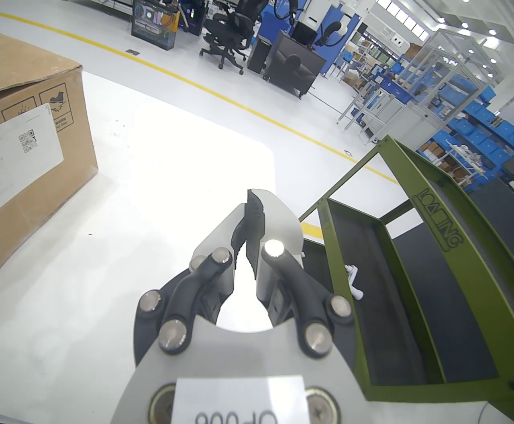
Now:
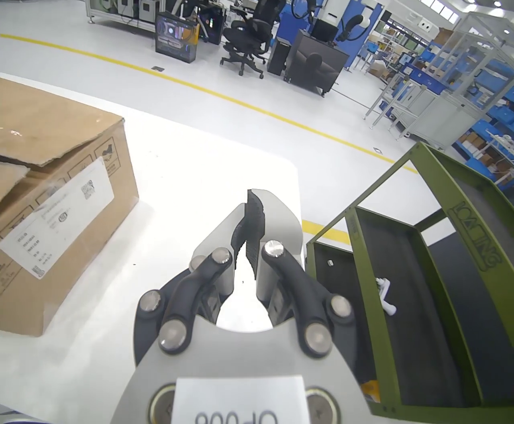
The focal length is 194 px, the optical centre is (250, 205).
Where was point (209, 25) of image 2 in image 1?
[190, 14]
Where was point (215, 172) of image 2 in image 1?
[188, 149]
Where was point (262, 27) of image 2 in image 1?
[244, 23]
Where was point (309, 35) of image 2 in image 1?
[289, 36]
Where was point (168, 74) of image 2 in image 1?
[144, 58]
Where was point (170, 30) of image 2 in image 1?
[148, 15]
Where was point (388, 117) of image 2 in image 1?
[359, 123]
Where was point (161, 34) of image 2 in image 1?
[138, 17]
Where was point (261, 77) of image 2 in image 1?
[240, 73]
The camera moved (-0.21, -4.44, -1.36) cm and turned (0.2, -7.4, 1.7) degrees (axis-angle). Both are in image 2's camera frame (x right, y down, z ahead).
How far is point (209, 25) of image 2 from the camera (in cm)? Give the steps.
Match in image 1: (190, 14)
Lens distortion: too large to triangulate
Estimated depth: about 298.8 cm
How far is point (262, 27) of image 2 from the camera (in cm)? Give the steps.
Match in image 1: (244, 23)
Lens distortion: too large to triangulate
Estimated depth: about 223.8 cm
